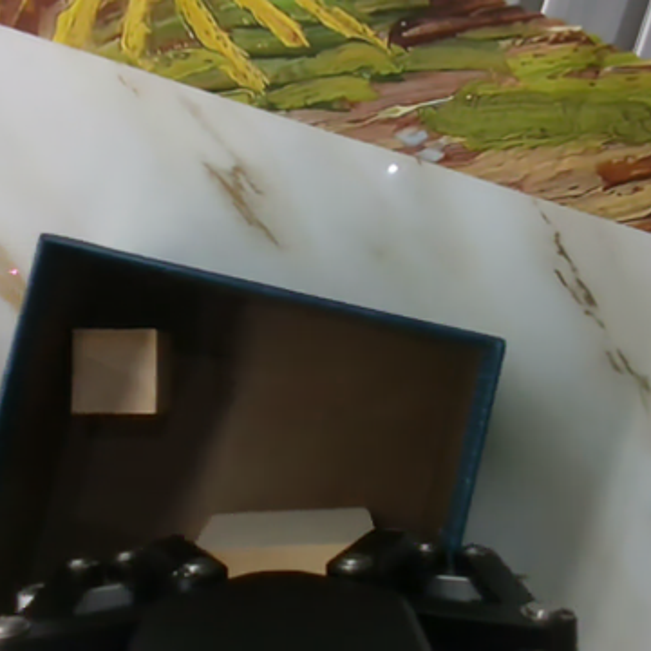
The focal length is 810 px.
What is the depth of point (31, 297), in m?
0.251
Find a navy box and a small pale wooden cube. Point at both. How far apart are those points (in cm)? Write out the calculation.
Navy box: at (331, 395), depth ≈ 31.3 cm
Small pale wooden cube: at (118, 355), depth ≈ 28.8 cm
Offset in the image plane ≈ 7.8 cm
Depth offset = 31.3 − 28.8 = 2.5 cm
Distance = √(offset in the image plane² + depth offset²) = √(7.8² + 2.5²) = 8.2 cm
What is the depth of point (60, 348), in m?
0.287
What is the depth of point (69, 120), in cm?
32.6
